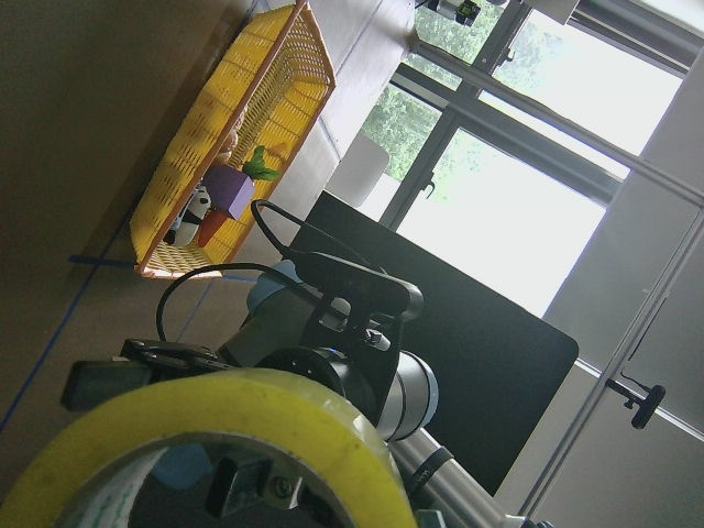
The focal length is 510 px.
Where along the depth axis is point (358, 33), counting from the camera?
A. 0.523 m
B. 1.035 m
B
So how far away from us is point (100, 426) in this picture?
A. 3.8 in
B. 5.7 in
B
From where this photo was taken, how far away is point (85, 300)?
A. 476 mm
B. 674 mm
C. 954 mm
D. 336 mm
B
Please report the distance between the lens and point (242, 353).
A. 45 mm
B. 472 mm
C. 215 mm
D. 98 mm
B
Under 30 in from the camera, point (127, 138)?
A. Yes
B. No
A
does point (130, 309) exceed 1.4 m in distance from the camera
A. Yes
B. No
B
